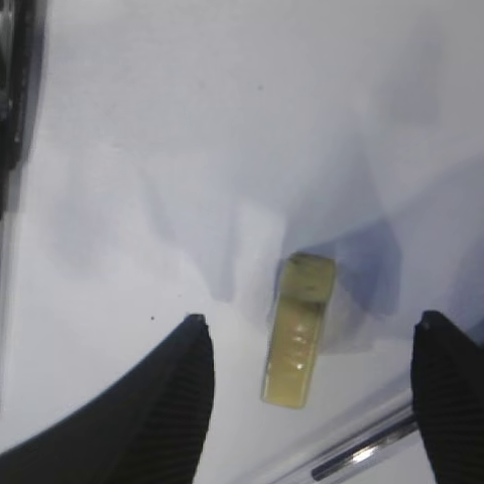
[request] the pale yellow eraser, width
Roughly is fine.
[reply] 1 cm
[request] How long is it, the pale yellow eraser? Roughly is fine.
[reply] 4 cm
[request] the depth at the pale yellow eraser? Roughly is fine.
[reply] 12 cm
